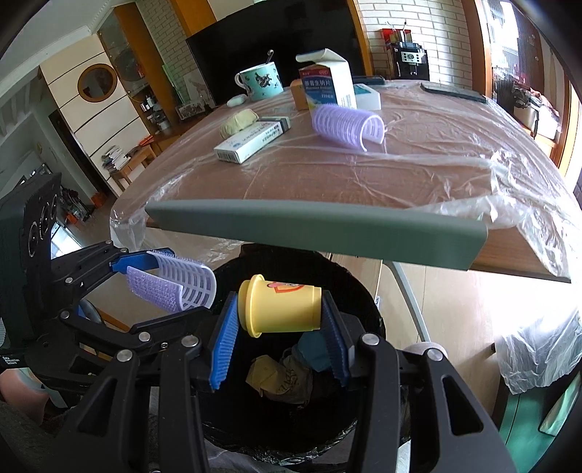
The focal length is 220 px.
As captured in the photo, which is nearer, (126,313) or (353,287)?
(353,287)

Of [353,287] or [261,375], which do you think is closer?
[353,287]

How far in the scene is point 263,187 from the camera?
193 millimetres

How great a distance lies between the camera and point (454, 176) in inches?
5.38

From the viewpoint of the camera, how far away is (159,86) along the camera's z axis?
5.622ft

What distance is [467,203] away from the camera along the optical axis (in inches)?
4.21

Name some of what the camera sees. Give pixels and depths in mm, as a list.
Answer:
- bin [298, 437]: 204 mm
- plastic-covered table [364, 163]: 175 mm
- white medicine box [251, 142]: 234 mm
- crumpled wad [238, 122]: 257 mm
- roller [171, 283]: 130 mm
- teal mug [260, 82]: 389 mm

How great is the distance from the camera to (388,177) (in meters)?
0.16

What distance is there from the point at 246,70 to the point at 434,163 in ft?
1.53

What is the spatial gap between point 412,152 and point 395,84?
29.5 cm

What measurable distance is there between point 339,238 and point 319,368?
23.1cm

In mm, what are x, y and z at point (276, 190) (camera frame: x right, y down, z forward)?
(-3, -46, 185)

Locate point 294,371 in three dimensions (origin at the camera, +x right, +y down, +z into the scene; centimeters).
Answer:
(2.4, 20.8, 32.5)

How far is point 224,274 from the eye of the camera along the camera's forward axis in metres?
0.28

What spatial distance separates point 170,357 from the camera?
0.212ft

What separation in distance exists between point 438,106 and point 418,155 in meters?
0.18

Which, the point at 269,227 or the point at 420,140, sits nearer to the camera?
the point at 269,227

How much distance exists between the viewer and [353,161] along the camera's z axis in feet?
0.60
